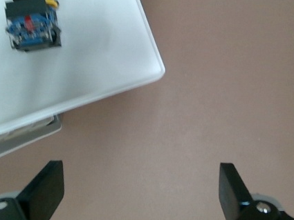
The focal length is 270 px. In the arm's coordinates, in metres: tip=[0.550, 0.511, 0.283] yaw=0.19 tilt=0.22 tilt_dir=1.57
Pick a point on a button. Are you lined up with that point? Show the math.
Button: pixel (28, 2)
Going straight down, the gripper lands at: (147, 124)
Error right in the picture ≈ -0.094 m
Error up in the picture ≈ 0.124 m
Picture right, in the arm's axes = (cos(yaw), sin(yaw)) = (cos(0.19), sin(0.19)) = (0.982, 0.189)
Picture up, in the arm's axes = (-sin(yaw), cos(yaw)) = (-0.189, 0.982)
Move = error right · picture right + error up · picture up = -0.094 · (0.982, 0.189) + 0.124 · (-0.189, 0.982) = (-0.116, 0.104) m
Target = tip + move = (0.550, 0.511) + (-0.116, 0.104) = (0.434, 0.615) m
Distance to move = √((-0.116)² + 0.104²) = 0.156 m
Lined up (within 0.02 m)? 0.156 ≥ 0.02, so no
